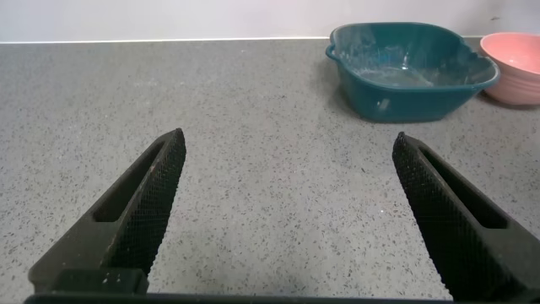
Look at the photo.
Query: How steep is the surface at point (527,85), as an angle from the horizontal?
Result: 68°
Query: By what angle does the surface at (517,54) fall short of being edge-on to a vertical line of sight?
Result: 30°
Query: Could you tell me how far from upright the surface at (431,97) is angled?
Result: 15°
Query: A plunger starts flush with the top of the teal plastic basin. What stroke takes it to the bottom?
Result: 7.4 centimetres
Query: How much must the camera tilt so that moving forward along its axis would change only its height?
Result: 44°
